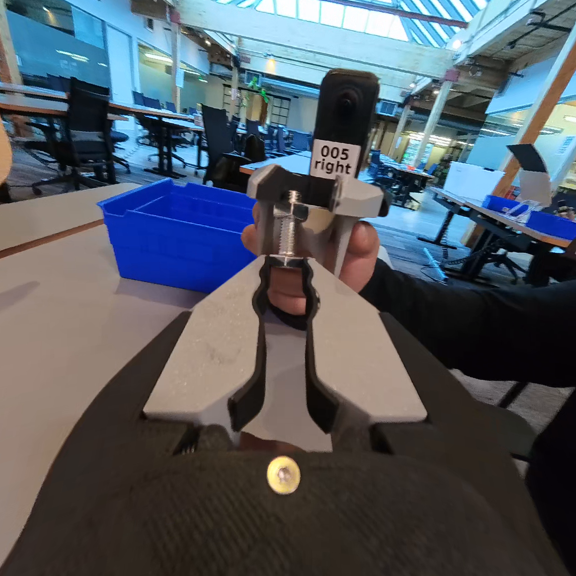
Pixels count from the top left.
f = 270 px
From this vantage point, how far off is point [26, 292]? Answer in a sentence. -> It's 0.314 m away.
From this vantage point, how far off is point [14, 399]? Answer in a sentence. -> It's 0.212 m away.
From this vantage point, how far off is point [320, 103]? Answer in a sentence. -> It's 0.211 m away.
From this vantage point, how far off is point [61, 11]? Answer in a sentence. -> It's 4.793 m away.
From this vantage point, how far off is point [530, 474]? Answer in a sentence. -> It's 0.318 m away.
From this vantage point, how far off is point [26, 187]? Answer in a sentence. -> It's 2.629 m away.
Guess how far point [309, 291] is from the lens. Tell me briefly. -> Roughly 0.107 m.
